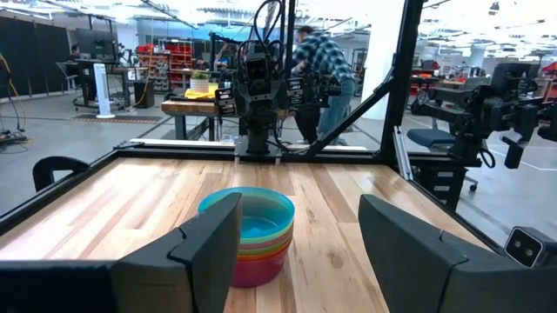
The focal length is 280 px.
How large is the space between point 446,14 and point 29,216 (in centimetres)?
577.3

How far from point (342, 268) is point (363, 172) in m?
0.397

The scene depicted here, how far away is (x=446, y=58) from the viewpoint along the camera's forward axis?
4.811 m

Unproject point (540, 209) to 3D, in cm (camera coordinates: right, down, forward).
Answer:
(234.5, 45.9, 250.8)

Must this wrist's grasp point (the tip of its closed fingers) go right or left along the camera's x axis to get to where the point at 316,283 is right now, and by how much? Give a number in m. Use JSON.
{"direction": "right", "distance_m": 0.034}

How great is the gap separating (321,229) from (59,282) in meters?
0.449

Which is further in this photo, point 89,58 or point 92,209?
point 89,58

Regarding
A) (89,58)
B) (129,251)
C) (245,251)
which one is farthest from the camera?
(89,58)

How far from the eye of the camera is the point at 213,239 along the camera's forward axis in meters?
0.072

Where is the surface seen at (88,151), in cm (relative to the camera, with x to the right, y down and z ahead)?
(-234.2, -8.9, 340.5)

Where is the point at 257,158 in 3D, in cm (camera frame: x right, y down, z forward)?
(-6.2, -0.1, 75.5)

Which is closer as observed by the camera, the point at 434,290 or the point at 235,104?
the point at 434,290

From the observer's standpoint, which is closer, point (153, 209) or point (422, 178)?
point (153, 209)

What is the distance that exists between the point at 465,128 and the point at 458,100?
0.333 ft

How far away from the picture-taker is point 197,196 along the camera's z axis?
0.559m

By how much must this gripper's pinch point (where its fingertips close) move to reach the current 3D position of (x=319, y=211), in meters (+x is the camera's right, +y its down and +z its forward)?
(0.063, 0.078, 0.411)

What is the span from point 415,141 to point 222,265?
322.7 centimetres

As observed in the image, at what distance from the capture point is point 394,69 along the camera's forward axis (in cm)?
72.1

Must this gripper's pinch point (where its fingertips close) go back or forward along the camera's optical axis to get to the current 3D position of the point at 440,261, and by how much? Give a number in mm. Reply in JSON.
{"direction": "back", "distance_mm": 48}

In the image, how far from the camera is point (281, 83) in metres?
0.578

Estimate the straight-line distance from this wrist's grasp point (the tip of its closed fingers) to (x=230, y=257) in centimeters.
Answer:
3.5

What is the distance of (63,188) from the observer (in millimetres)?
534

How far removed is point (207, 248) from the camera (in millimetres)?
68

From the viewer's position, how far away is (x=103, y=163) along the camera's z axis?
672 mm

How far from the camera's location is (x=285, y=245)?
1.107 ft

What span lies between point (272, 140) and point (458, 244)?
0.742 m

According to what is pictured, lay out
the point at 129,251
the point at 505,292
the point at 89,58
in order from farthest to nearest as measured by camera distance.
the point at 89,58, the point at 129,251, the point at 505,292
